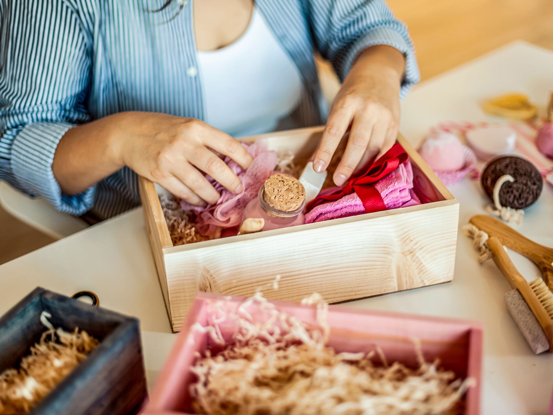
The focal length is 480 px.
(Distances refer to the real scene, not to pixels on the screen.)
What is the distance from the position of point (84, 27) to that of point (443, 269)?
2.31ft

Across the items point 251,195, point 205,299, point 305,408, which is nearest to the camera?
point 305,408

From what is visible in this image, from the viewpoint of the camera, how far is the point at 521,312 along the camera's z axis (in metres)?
0.59

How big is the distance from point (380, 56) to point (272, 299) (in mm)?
521

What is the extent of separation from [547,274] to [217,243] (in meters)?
0.45

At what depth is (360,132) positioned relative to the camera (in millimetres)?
716

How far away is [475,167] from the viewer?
0.88 meters

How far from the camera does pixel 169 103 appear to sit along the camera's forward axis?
959 millimetres

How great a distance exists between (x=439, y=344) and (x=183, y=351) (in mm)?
221

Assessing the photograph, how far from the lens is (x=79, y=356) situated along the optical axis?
0.43 m

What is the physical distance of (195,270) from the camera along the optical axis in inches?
22.3

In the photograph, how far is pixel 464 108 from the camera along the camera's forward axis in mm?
1047

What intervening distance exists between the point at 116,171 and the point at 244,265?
495 millimetres

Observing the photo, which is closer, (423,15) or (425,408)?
(425,408)

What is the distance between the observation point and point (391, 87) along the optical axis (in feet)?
2.66

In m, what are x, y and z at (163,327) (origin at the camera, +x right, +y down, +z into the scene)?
(-0.15, 0.16, 0.63)

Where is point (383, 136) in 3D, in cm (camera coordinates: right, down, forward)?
(16, -11, 74)

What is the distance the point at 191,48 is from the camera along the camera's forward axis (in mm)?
916

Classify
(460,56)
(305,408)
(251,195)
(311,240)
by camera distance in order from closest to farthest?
(305,408) < (311,240) < (251,195) < (460,56)

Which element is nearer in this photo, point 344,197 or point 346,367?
point 346,367

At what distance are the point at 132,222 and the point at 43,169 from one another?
16 cm

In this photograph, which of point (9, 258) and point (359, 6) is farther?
point (9, 258)

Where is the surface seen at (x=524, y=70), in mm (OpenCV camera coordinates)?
(596, -329, 1157)
